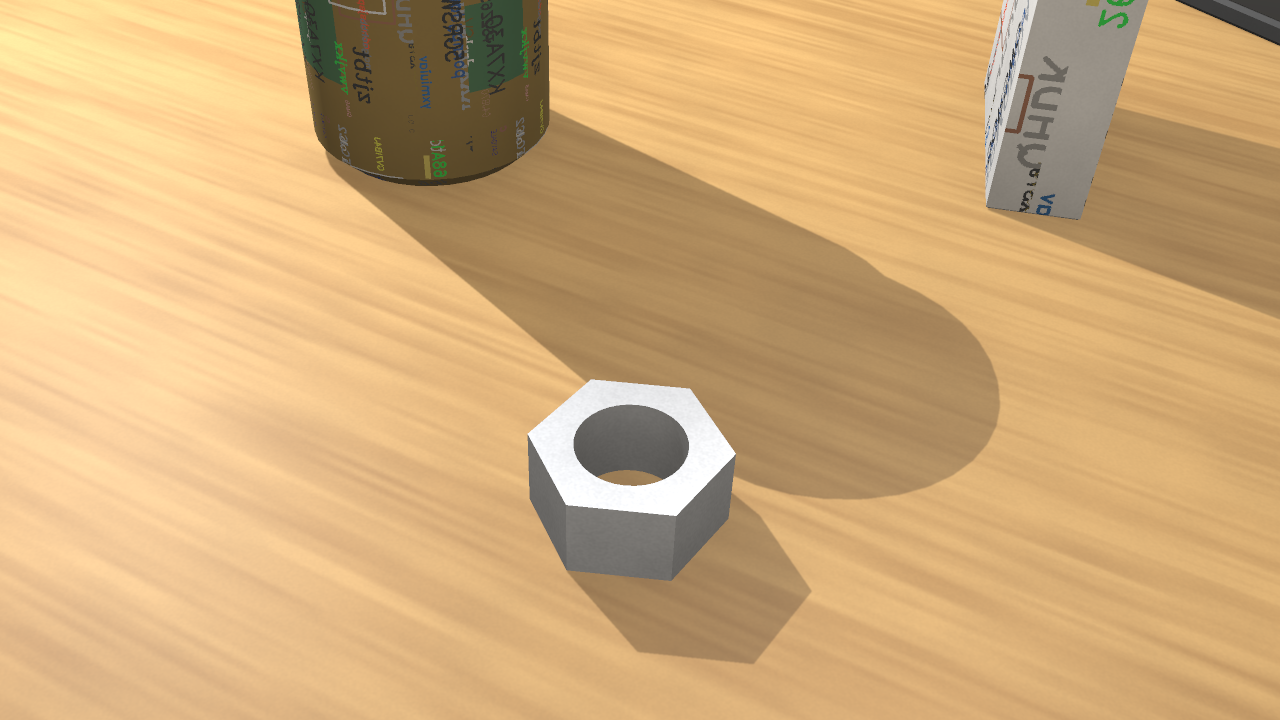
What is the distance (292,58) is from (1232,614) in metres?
0.335

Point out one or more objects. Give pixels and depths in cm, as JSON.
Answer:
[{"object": "nut", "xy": [622, 514], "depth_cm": 25.6}]

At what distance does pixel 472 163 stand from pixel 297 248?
5.6cm

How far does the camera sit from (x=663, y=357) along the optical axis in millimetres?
323

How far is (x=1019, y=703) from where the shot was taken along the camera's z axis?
248 mm

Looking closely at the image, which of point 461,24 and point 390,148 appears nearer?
point 461,24

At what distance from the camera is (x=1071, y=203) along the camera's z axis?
1.224 ft

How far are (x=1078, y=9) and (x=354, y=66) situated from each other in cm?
19.5

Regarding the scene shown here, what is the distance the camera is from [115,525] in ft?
0.902

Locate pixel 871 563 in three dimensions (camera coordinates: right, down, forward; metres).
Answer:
(0.050, 0.044, 0.274)

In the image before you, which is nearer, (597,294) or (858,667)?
(858,667)

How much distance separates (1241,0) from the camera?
1.570 ft

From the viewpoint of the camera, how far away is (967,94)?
17.06 inches

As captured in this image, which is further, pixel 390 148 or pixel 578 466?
pixel 390 148

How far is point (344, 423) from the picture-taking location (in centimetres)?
30.1

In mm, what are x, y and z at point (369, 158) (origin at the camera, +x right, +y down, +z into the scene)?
(-78, -58, 369)

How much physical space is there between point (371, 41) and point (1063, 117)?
19.2 centimetres

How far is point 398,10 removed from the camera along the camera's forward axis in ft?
1.105
